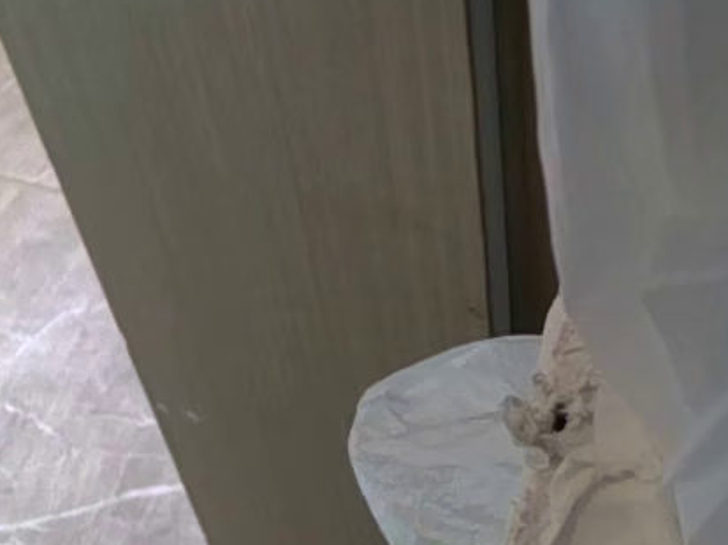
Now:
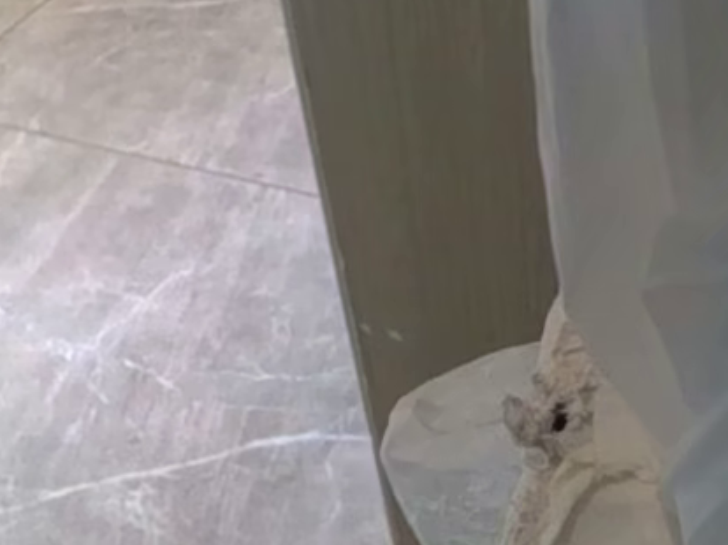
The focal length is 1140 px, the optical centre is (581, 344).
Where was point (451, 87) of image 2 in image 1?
[195, 165]
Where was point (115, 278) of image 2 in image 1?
[3, 317]
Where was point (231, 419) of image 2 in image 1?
[109, 467]
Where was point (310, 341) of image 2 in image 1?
hidden
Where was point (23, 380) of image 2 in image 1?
out of view
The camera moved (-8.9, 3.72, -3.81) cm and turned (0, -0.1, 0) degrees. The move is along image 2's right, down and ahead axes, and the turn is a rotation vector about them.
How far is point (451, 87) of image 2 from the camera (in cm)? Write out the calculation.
Match in image 1: (195, 165)
Lens distortion: small
With the camera's turn undone = (195, 165) rotated by (0, 0.1, 0) degrees = (197, 165)
Parallax in x = 197 − 451 = -254 px
Pixels from centre = 197 − 581 = -384 px
Depth = (focal length × move right − pixels from centre × move ahead) / parallax = (1140 × (-8.9) − (-384) × (-3.81)) / (-254) = (-10146 − 1463.04) / (-254) = -11609.04 / (-254) = 45.7 cm
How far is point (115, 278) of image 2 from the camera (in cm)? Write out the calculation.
Match in image 1: (3, 317)
Lens distortion: small
With the camera's turn undone = (3, 317) rotated by (0, 0.1, 0) degrees = (5, 317)
Parallax in x = 5 − 115 = -110 px
Pixels from centre = 5 − 581 = -576 px
Depth = (focal length × move right − pixels from centre × move ahead) / parallax = (1140 × (-8.9) − (-576) × (-3.81)) / (-110) = (-10146 − 2194.56) / (-110) = -12340.56 / (-110) = 112.2 cm
